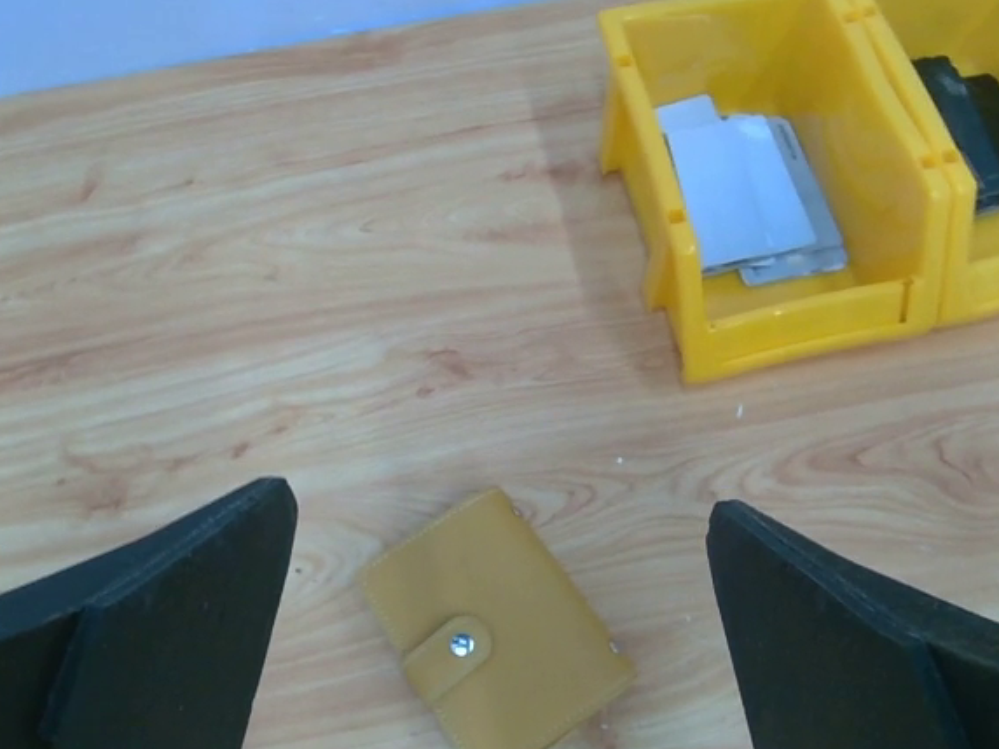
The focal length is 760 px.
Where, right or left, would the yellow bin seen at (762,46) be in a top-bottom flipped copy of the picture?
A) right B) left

A) right

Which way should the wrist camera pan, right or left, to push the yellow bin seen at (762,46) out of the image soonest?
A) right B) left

B) left

